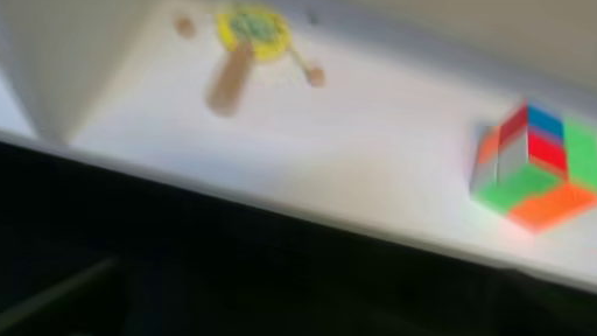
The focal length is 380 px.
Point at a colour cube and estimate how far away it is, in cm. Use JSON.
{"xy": [538, 177], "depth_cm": 21.4}
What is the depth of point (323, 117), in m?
0.25
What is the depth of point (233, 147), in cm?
22.1
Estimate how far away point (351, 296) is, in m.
0.27
